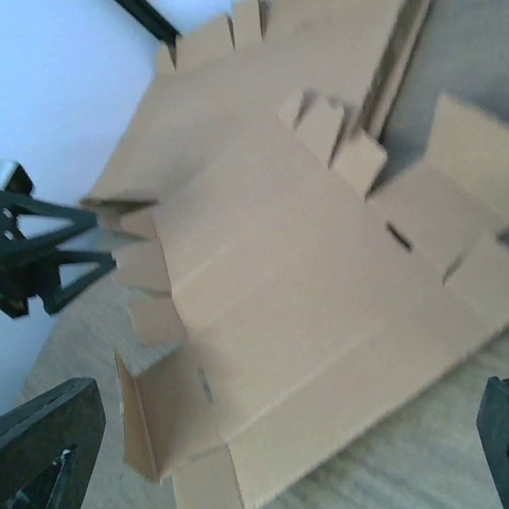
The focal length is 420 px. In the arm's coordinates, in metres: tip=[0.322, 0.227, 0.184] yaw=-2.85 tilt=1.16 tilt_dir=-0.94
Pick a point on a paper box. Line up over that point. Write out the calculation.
Paper box: at (322, 299)
Going straight down, the gripper lands at: (497, 479)
Gap right in the picture ≈ -0.079 m
Gap up in the picture ≈ 0.116 m
Picture right, in the arm's axes = (cos(yaw), sin(yaw)) = (cos(-2.85), sin(-2.85)) = (-0.958, -0.287)
Picture up, in the arm's axes = (-sin(yaw), cos(yaw)) = (0.287, -0.958)
Move = gap right * picture right + gap up * picture up = -0.079 * (-0.958, -0.287) + 0.116 * (0.287, -0.958) = (0.109, -0.088) m
Target = tip + move = (0.322, 0.227) + (0.109, -0.088) = (0.431, 0.139) m
Length of the move = sqrt(0.109^2 + (-0.088)^2) = 0.140 m
Lined up before the move (within 0.02 m)? 0.140 >= 0.02, so no
